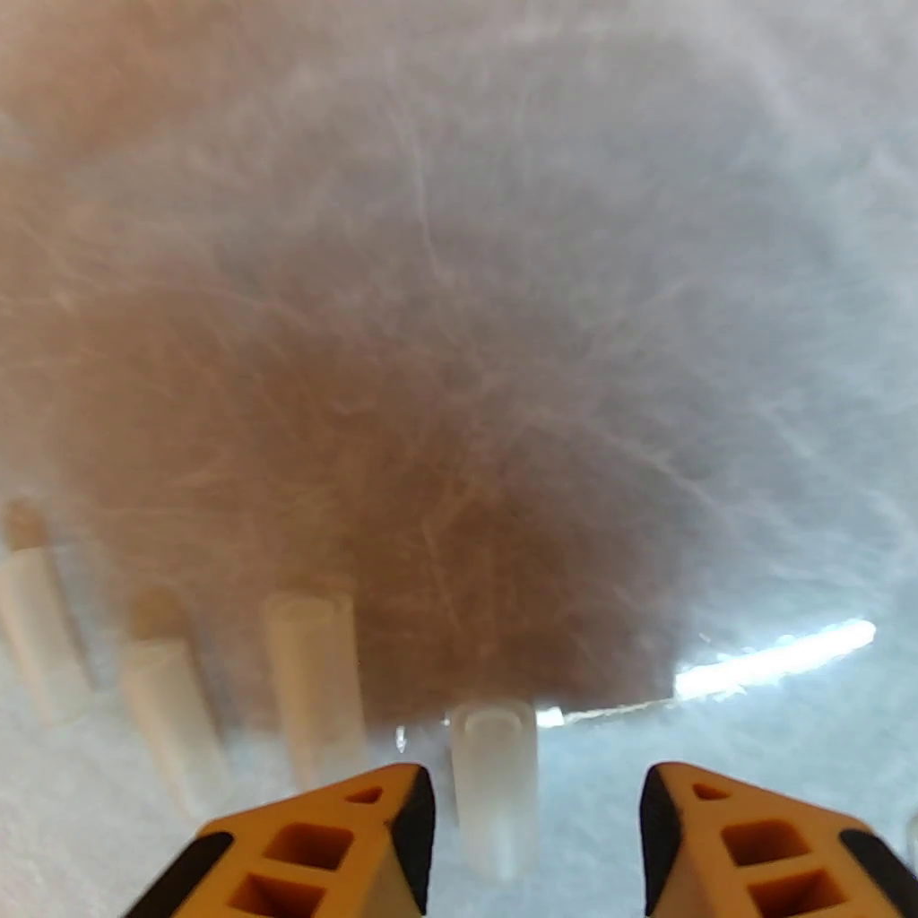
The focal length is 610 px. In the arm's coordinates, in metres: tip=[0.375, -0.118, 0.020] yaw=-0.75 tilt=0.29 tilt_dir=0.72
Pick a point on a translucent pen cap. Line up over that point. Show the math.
Translucent pen cap: at (492, 763)
Going straight down, the gripper lands at: (489, 720)
Offset right in the picture ~ 0.000 m
Offset up in the picture ~ -0.010 m
Picture right, in the arm's axes = (cos(yaw), sin(yaw)) = (cos(-0.75), sin(-0.75)) = (0.732, -0.682)
Picture up, in the arm's axes = (-sin(yaw), cos(yaw)) = (0.682, 0.732)
Move = offset right * picture right + offset up * picture up = 0.000 * (0.732, -0.682) + (-0.010) * (0.682, 0.732) = (-0.007, -0.007) m
New position = tip + move = (0.375, -0.118) + (-0.007, -0.007) = (0.368, -0.125) m
Distance to move = sqrt((-0.007)**2 + (-0.007)**2) = 0.010 m
Lined up before the move (within 0.02 m)? 0.010 < 0.02, so yes
